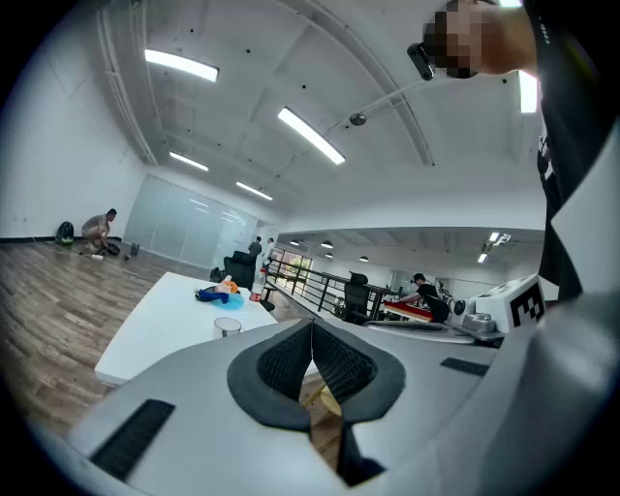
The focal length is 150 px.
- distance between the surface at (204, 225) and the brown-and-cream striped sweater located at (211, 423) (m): Not visible
- cup (x, y): (226, 327)
- the surface at (313, 258) distance from lens (m): 5.77
